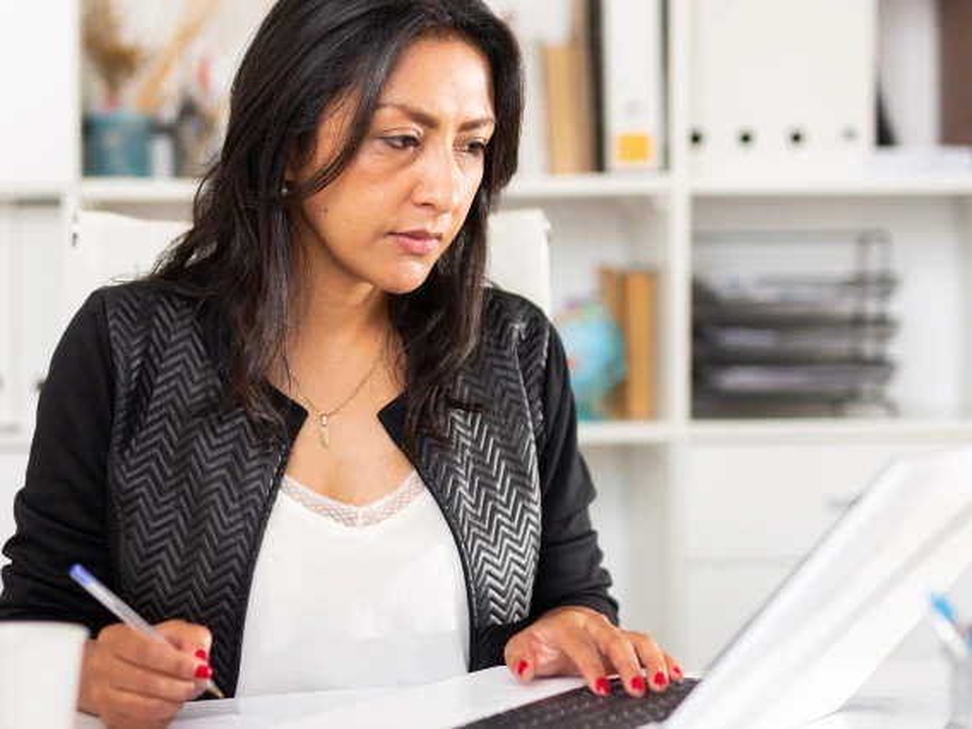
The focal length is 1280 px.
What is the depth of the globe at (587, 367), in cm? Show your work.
Opposite edges: (576, 303), (604, 417)
True span ~ 20.4 cm
Apparent span = sqrt((604 - 576)**2 + (417 - 303)**2) = 117 px
Depth = focal length * true span / apparent span = 1280 * 20.4 / 117 = 223.2 cm
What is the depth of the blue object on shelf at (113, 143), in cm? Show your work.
Opposite edges: (83, 143), (149, 143)
True span ~ 10.9 cm
Apparent span = 149 - 83 = 66 px
Depth = focal length * true span / apparent span = 1280 * 10.9 / 66 = 211.4 cm
